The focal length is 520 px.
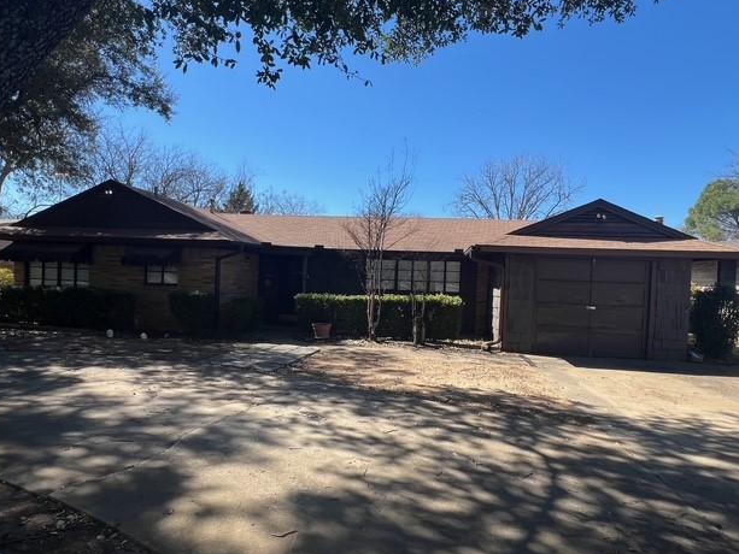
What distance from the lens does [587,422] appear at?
252 inches

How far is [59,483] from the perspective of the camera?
391 cm

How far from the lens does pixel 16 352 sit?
9866 mm

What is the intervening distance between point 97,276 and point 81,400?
30.2 feet

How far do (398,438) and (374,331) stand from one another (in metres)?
8.27

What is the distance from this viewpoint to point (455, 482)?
420 centimetres

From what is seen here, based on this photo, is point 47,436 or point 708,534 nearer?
point 708,534

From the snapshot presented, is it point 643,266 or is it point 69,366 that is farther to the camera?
point 643,266

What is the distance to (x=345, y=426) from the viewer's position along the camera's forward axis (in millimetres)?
5667

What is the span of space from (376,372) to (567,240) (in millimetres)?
6229

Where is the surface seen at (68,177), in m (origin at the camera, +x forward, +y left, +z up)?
(15.56, 8.96, 2.96)

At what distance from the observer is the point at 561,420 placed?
6357 millimetres

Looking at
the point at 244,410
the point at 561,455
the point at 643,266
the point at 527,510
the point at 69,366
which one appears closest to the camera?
the point at 527,510

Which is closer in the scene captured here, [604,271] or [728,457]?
[728,457]

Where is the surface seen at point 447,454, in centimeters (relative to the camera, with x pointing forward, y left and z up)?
(487, -74, -168)

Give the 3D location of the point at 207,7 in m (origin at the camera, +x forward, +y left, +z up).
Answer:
(5.27, 1.63, 2.72)

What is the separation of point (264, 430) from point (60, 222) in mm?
13188

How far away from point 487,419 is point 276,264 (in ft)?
40.1

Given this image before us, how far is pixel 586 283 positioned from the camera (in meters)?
12.1

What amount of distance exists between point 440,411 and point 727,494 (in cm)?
307

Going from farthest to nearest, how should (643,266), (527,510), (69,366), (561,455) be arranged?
(643,266), (69,366), (561,455), (527,510)

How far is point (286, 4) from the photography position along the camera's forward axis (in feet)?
18.2

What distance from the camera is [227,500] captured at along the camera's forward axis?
12.2ft
